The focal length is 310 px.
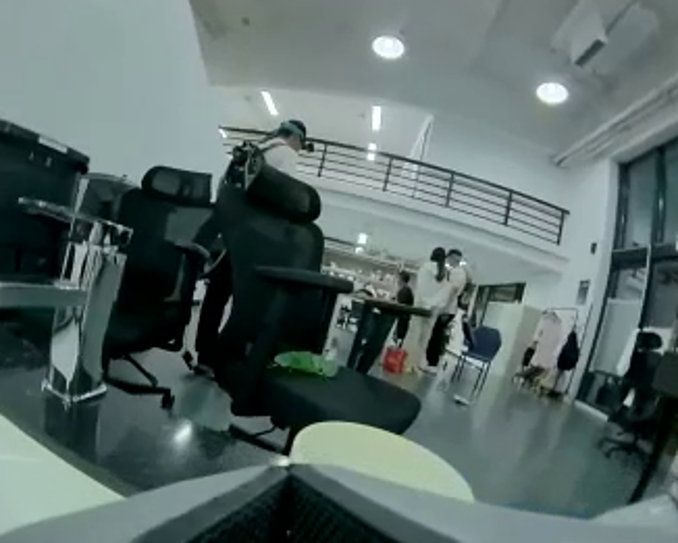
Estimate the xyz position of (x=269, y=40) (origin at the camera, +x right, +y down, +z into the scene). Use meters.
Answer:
(-1.247, -4.754, 5.687)

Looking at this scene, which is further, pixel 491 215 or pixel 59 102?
pixel 491 215

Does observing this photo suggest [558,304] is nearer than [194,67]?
No

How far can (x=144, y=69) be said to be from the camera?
6.528 feet

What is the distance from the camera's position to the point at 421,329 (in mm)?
3844

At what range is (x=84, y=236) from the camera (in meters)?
0.217

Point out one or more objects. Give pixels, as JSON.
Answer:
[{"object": "mug", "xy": [383, 458]}]

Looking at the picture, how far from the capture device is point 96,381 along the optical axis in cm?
24.0

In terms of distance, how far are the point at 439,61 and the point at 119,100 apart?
5825 mm

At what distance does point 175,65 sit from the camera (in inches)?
96.56

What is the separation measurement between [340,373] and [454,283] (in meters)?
3.378

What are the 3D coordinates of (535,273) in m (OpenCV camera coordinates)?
(4.319, -0.045, 6.546)

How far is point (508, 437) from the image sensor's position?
231.5 centimetres

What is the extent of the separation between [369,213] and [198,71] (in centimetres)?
400.3

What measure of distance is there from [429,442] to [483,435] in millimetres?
715

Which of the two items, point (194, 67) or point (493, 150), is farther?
point (493, 150)

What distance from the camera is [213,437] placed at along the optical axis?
255 millimetres

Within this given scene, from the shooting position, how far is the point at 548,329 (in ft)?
17.812
